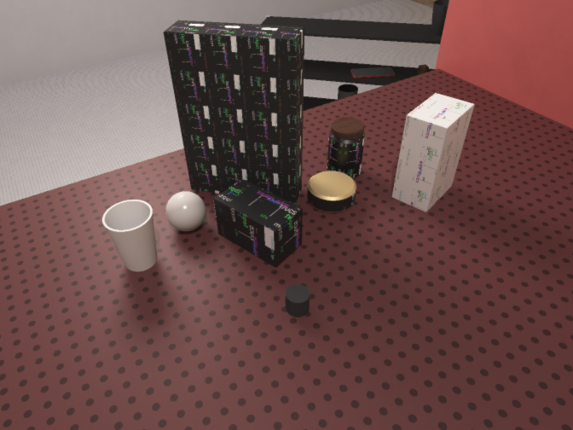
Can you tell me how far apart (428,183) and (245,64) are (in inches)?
13.93

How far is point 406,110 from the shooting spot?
108.4 cm

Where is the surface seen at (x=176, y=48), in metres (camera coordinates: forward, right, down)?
(0.682, -0.167, -0.251)

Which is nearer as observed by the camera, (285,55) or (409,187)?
(285,55)

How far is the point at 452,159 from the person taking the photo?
31.05 inches

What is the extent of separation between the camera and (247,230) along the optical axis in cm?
70.2

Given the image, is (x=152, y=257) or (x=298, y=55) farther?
(x=152, y=257)

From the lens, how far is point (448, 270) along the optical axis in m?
0.702

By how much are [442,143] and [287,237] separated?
27.6 centimetres

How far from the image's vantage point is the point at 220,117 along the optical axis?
0.741 metres

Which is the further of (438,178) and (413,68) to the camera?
(413,68)

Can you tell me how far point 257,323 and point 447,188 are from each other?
0.439 m

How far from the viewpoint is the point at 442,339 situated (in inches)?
24.06

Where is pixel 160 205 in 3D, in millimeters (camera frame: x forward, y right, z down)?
(826, -230, -18)

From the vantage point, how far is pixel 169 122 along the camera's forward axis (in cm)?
280.5

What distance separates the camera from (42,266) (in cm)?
71.0

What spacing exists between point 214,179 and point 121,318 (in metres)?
0.305
